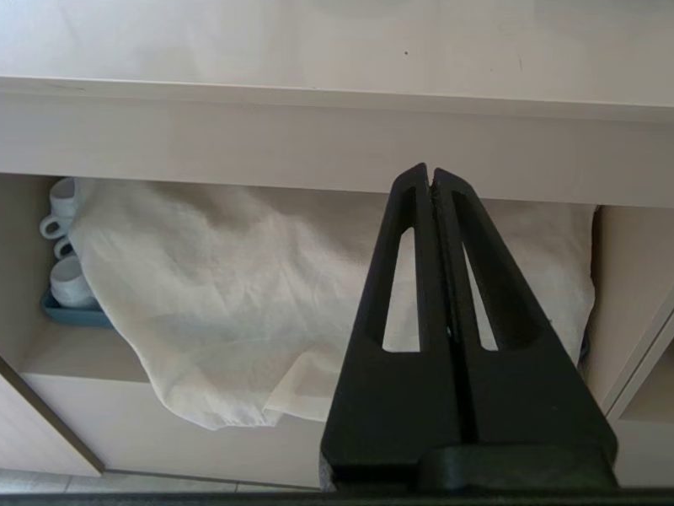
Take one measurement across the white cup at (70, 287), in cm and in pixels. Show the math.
True size ≈ 7.3 cm
Edge pixels: (59, 262), (79, 308)
Size in the image = sqrt((79 - 59)^2 + (308 - 262)^2) = 50 px
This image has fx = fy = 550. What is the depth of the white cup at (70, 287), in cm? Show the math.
Depth = focal length * true size / size in the image = 550 * 7.3 / 50 = 80.3 cm
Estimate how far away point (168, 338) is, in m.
0.754
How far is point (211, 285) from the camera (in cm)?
72.6
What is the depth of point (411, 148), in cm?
42.2
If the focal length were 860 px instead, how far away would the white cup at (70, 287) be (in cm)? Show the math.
Depth = focal length * true size / size in the image = 860 * 7.3 / 50 = 125.6 cm
